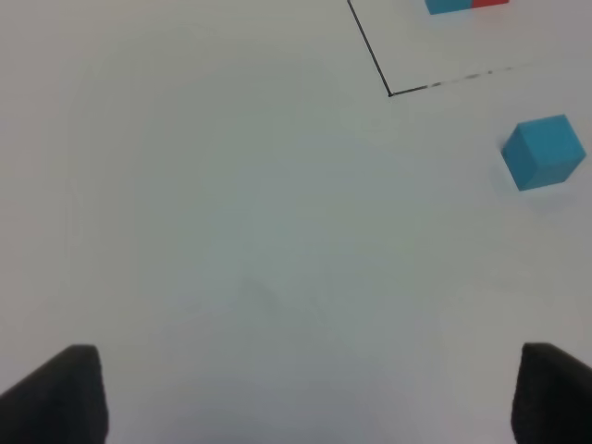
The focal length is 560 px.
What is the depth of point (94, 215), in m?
0.412
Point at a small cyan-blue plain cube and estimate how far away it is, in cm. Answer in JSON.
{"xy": [543, 152], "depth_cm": 41.2}
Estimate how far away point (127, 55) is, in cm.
47.7
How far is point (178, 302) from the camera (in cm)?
38.8
